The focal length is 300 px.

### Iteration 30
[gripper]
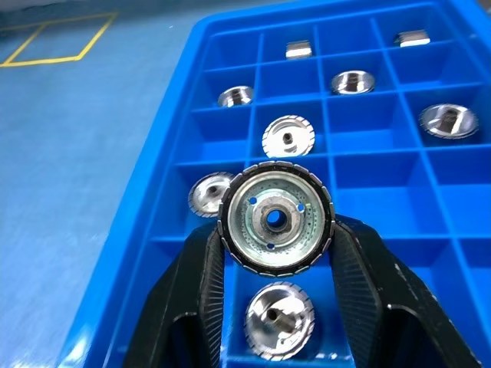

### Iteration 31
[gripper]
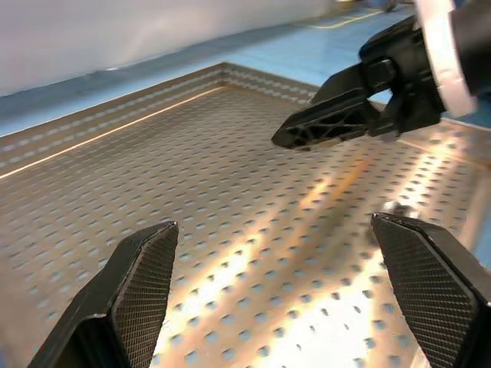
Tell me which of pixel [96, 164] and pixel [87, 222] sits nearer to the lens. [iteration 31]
pixel [87, 222]

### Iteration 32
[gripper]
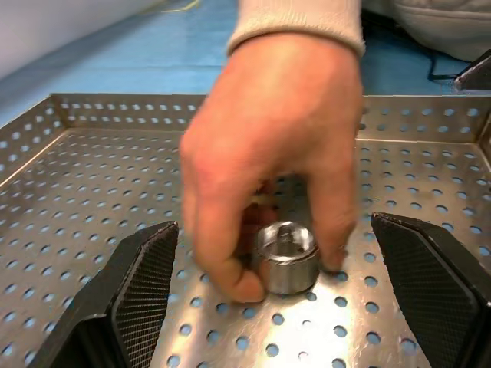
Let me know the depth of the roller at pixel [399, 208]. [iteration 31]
~11.8 inches
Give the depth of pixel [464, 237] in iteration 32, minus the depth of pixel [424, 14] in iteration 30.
-2.6 inches
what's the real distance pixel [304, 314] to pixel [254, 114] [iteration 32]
~4.4 inches
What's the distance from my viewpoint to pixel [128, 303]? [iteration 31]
~2.6 inches
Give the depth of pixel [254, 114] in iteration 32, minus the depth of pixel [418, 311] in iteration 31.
2.1 inches
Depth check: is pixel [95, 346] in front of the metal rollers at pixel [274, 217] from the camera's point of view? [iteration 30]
no
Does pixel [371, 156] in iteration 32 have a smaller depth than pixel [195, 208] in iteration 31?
yes
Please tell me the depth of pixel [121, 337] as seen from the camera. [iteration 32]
~2.5 inches
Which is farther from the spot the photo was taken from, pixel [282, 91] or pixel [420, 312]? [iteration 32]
pixel [282, 91]
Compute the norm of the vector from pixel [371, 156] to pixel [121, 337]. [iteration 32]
~9.4 inches
